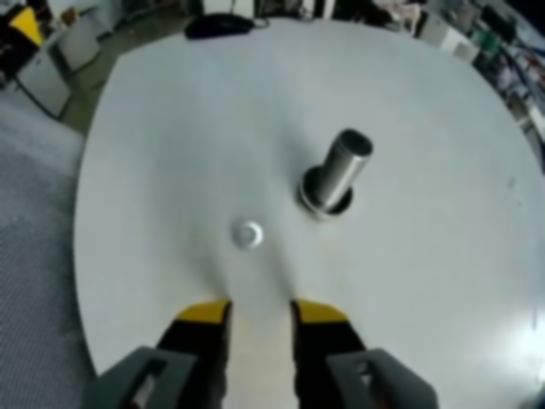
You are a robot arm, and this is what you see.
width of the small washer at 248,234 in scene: 0.018 metres
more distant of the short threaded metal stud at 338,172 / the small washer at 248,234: The small washer
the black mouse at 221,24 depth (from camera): 0.238 metres
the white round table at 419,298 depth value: 0.116 metres
